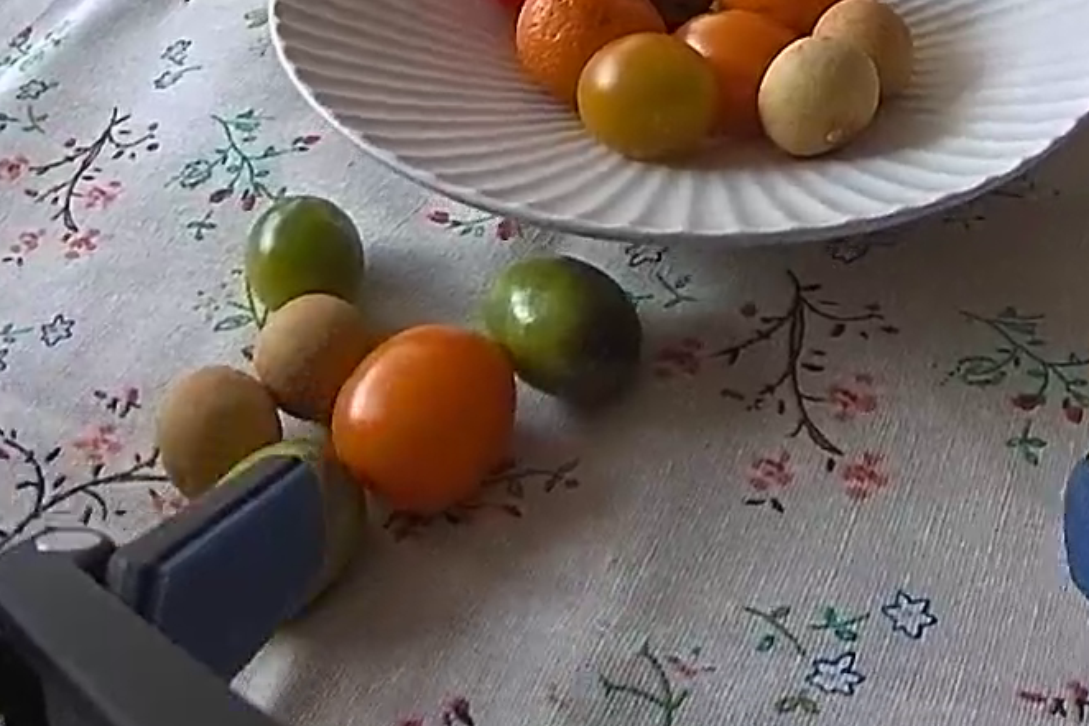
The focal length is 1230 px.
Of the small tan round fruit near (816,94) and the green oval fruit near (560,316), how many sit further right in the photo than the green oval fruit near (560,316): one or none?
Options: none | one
one
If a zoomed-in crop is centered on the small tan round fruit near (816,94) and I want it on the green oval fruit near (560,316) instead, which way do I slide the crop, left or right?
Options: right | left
left
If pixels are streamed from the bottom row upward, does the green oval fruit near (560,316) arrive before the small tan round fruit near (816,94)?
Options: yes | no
yes
